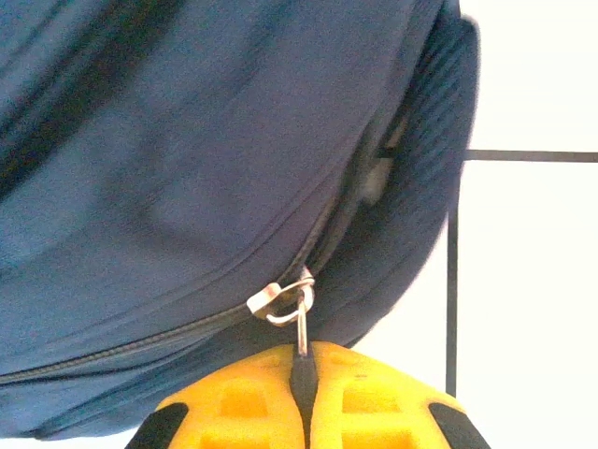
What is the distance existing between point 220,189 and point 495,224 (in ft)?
0.303

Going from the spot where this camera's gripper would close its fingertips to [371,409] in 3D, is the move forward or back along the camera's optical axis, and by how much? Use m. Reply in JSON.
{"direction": "back", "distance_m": 0.022}

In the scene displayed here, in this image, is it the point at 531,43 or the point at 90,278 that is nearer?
the point at 90,278

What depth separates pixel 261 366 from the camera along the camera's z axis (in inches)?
3.04

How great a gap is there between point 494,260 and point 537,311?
0.021 meters

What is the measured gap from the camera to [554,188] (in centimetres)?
12.5

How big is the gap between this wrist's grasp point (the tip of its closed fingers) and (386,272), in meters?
0.038

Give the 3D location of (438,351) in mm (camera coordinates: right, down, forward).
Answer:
(47, 41, 122)

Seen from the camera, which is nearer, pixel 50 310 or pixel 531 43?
pixel 50 310

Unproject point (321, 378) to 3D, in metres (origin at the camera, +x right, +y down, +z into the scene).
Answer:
(0.004, 0.029, 0.071)

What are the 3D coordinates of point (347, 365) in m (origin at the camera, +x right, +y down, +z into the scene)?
(0.010, 0.029, 0.077)

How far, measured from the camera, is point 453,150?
0.360 ft

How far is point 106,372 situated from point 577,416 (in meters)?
0.150

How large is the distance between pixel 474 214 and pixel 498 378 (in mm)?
54

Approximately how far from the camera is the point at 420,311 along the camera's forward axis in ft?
0.408

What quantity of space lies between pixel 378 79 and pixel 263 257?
0.059 metres

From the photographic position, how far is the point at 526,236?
124mm

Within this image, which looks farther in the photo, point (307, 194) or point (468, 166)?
point (468, 166)

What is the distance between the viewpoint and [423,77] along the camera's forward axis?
0.110m

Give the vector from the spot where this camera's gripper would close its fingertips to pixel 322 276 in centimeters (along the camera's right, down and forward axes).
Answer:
(0.5, -2.0, 2.0)

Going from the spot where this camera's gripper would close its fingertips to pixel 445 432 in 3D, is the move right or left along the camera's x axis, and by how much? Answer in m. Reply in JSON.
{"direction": "right", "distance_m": 0.020}

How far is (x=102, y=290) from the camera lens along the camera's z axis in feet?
0.350

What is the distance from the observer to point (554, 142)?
12.7 cm

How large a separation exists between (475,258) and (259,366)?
0.085 metres

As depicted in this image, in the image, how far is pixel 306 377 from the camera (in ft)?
0.233
